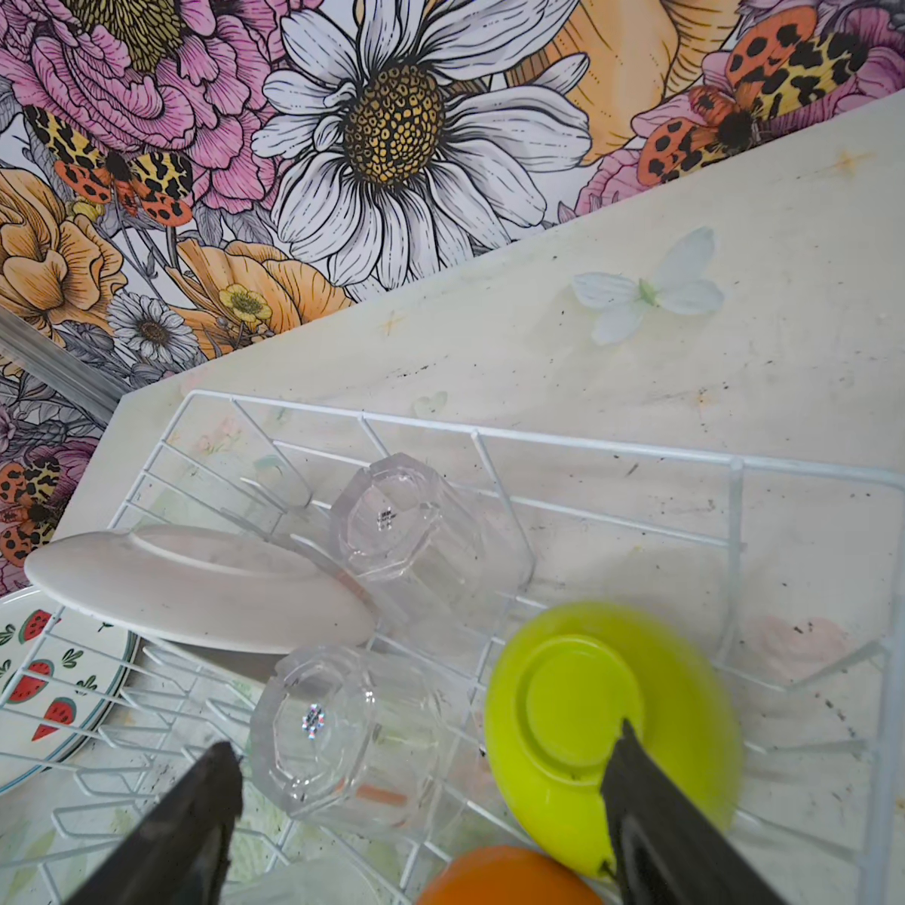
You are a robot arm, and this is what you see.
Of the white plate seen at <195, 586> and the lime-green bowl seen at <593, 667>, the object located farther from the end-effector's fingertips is the white plate.
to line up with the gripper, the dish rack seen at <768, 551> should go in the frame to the left.
